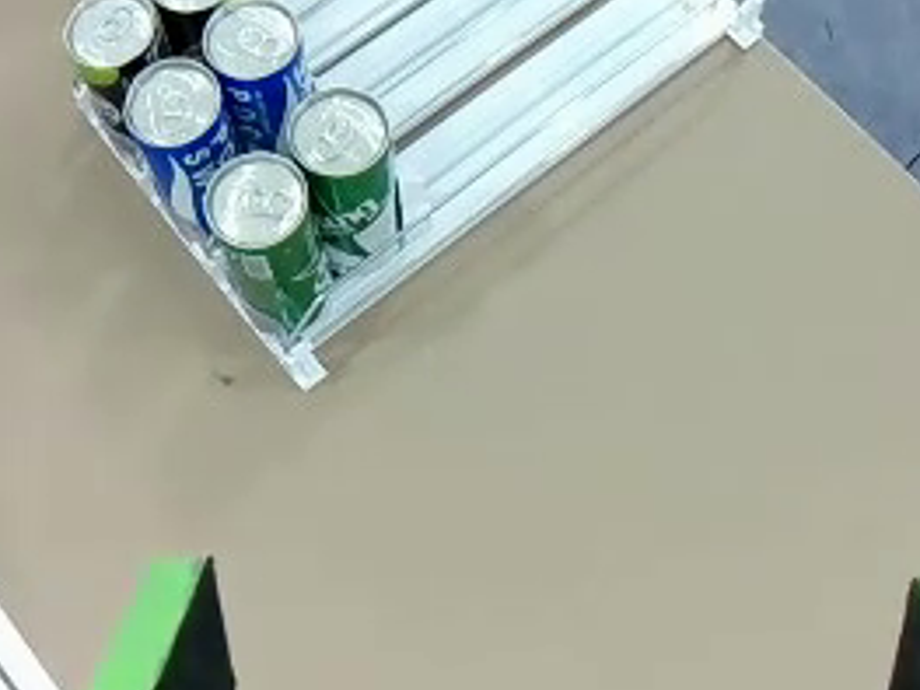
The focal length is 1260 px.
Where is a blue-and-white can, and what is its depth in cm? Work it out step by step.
Pixel: (173, 110)
Endpoints: (144, 154), (229, 133)
Size in the image = sqrt((229 - 144)**2 + (154 - 133)**2) = 88 px
Real size ~ 4.5 cm
Distance = focal length * real size / size in the image = 1260 * 4.5 / 88 = 64.4 cm
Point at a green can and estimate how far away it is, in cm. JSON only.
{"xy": [337, 134], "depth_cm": 62.2}
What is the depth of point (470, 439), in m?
0.707
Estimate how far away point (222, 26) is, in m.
0.641
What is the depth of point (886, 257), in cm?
76.3
